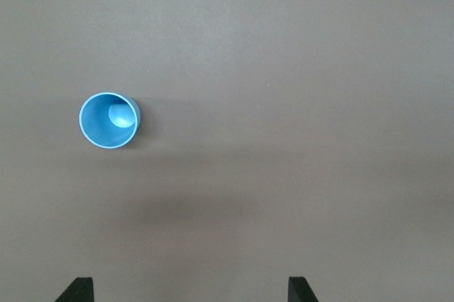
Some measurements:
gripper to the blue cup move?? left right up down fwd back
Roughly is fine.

Left by 16cm, up by 10cm, forward by 39cm.

